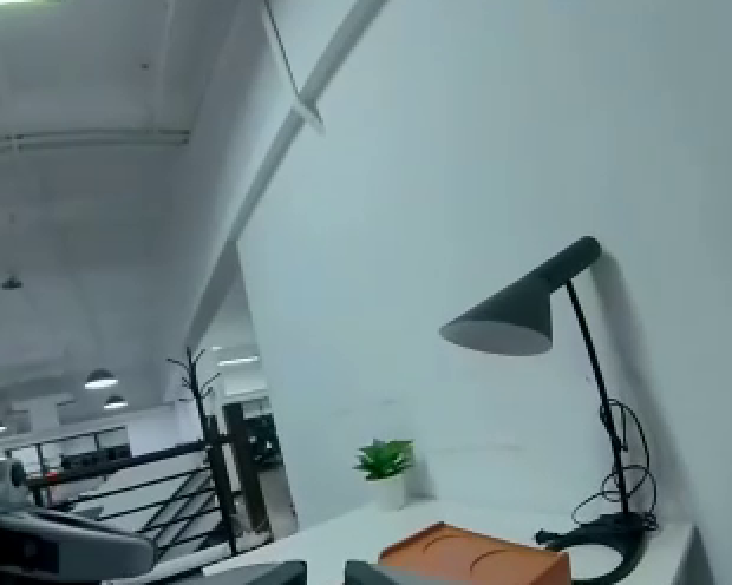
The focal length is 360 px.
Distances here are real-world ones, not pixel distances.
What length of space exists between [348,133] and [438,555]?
3.758 feet

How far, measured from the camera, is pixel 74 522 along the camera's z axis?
0.566ft

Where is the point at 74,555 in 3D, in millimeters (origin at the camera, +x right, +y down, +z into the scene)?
(-163, 137, 122)

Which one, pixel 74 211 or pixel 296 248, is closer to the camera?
pixel 296 248

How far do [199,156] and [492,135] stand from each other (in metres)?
2.361

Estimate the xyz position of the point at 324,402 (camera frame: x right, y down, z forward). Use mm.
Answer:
(-159, 424, 1332)

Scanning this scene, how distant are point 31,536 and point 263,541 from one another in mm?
3117

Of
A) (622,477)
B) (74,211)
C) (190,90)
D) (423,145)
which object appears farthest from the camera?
(74,211)

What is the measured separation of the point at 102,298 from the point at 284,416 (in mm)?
4099

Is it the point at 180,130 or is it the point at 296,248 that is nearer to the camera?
the point at 296,248

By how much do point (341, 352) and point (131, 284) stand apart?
4.323 meters

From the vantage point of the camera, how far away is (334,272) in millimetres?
1236

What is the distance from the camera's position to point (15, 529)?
111 mm

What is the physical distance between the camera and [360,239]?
1.112 m

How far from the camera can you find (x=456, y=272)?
32.36 inches

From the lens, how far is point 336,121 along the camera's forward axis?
1187 millimetres

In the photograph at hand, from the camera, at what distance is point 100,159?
2616 mm

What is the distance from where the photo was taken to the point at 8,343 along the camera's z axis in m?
3.722

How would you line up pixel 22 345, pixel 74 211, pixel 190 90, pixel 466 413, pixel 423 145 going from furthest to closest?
1. pixel 22 345
2. pixel 74 211
3. pixel 190 90
4. pixel 423 145
5. pixel 466 413

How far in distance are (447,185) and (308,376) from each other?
945 mm

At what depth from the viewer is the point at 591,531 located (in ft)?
1.464

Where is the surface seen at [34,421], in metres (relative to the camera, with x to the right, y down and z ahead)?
(-4.867, 1.598, 3.692)

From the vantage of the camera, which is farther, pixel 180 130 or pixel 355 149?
pixel 180 130
